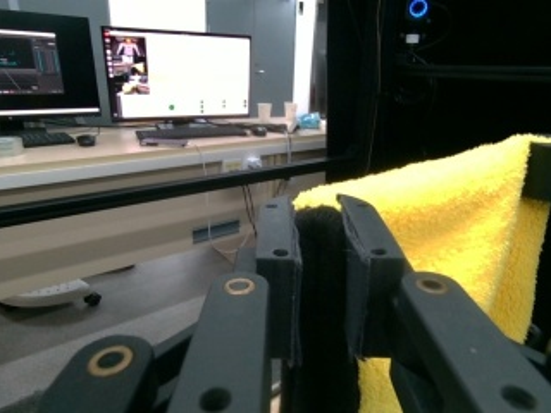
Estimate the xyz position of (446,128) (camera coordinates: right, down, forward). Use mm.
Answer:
(604, -276, 1311)

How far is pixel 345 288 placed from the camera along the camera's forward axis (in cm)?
8.1

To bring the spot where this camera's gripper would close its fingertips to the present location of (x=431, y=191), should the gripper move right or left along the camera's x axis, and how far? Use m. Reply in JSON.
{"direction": "right", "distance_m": 0.050}

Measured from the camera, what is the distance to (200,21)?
452.6 centimetres

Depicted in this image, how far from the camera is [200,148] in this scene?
1372mm

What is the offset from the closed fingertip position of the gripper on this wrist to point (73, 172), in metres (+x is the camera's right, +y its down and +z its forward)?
(-0.622, -0.109, 1.015)

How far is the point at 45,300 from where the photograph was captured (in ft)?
5.127

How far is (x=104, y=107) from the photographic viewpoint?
157.3 centimetres

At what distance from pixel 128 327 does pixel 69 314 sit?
0.961ft

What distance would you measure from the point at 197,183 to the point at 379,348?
100.9 cm

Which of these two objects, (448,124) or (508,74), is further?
(448,124)

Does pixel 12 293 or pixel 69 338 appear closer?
pixel 12 293

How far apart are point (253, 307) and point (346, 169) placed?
4.665ft

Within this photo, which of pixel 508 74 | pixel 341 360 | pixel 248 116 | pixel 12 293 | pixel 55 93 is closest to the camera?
pixel 341 360

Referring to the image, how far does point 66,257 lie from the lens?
1243 millimetres

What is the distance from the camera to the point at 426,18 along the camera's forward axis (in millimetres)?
1248

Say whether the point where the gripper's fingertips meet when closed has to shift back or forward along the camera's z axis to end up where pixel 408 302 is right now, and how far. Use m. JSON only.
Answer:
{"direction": "back", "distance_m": 0.056}

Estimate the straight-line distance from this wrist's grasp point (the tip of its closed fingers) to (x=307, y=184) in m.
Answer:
1.604

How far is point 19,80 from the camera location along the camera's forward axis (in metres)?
1.339

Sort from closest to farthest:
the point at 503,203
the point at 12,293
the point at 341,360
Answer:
the point at 341,360 < the point at 503,203 < the point at 12,293

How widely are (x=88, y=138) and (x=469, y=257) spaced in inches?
55.35

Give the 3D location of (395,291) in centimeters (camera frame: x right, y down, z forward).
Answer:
(2.2, 1.5, 6.7)

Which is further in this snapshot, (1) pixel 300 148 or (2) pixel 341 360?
(1) pixel 300 148

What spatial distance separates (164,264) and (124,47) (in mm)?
1102

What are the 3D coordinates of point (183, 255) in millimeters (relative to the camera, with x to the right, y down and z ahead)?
(-522, 278, 2121)

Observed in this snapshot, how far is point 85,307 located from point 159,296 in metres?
0.318

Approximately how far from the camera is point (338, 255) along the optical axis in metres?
0.083
